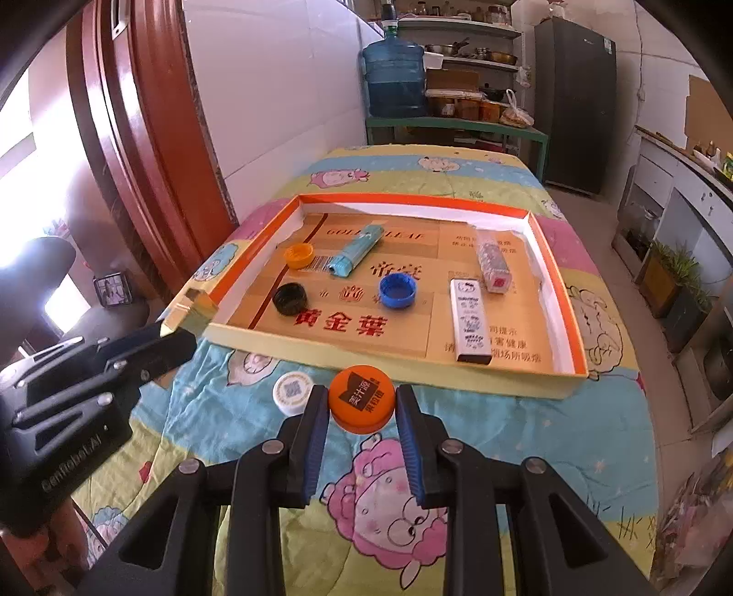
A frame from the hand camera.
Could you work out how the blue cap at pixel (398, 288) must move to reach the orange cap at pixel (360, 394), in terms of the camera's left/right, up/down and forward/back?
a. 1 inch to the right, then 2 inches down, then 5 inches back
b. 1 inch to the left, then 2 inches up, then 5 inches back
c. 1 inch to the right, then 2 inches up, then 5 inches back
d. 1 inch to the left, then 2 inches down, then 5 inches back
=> d.
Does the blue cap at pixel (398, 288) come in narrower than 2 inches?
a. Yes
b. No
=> a.
